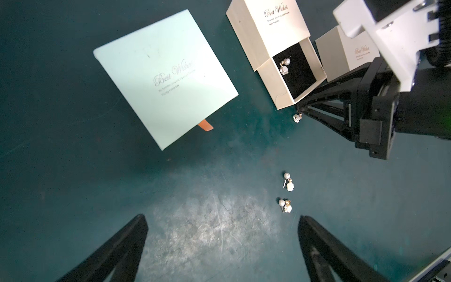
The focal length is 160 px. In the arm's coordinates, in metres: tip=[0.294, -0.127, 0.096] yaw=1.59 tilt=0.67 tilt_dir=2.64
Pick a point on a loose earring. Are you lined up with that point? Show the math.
Loose earring: pixel (297, 117)
Where the gripper would land if lowered straight down: (195, 194)
Error right in the picture ~ 0.146 m
Error up in the picture ~ 0.091 m
Picture right, in the arm's axes = (cos(yaw), sin(yaw)) = (cos(1.59), sin(1.59)) = (-0.019, 1.000)
Picture up, in the arm's axes = (-sin(yaw), cos(yaw)) = (-1.000, -0.019)
Move = error right * picture right + error up * picture up = 0.146 * (-0.019, 1.000) + 0.091 * (-1.000, -0.019) = (-0.094, 0.144) m
Target = tip + move = (0.294, -0.127) + (-0.094, 0.144) = (0.200, 0.017) m
Length of the move = sqrt((-0.094)**2 + 0.144**2) = 0.172 m
Lined up (within 0.02 m)? 0.172 >= 0.02, so no
